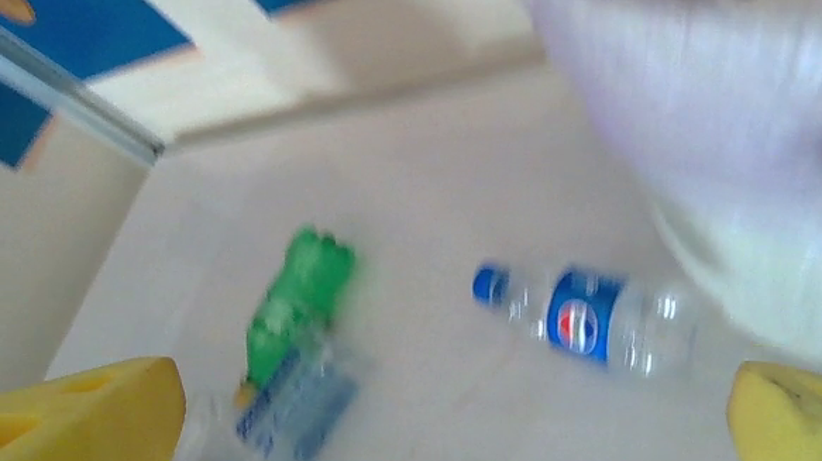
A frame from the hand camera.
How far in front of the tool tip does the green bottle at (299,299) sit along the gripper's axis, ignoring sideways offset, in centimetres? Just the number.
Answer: 31.1
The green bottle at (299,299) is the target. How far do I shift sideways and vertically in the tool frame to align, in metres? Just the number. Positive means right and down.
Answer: [-0.132, 0.226]
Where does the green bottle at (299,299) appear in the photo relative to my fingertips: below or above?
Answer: above
